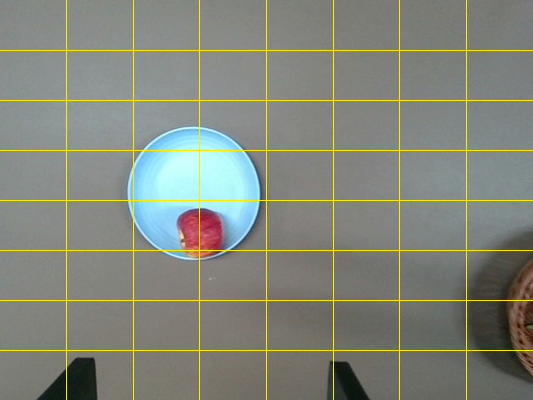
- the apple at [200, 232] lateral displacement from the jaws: 0.041 m to the left.
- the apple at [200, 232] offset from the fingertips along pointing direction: 0.393 m.
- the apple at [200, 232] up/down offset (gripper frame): 0.032 m up.
